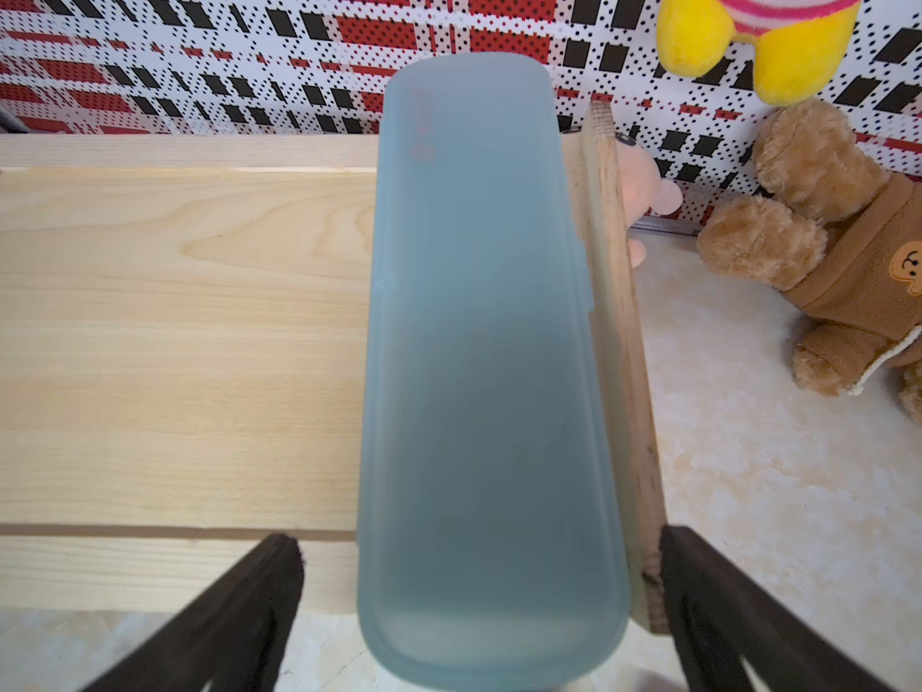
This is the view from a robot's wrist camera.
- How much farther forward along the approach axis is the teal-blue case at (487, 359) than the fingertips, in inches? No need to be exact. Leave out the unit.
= 2
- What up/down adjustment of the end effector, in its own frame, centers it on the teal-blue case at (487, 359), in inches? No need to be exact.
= 1 up
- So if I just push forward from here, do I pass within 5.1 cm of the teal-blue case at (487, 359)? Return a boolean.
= true
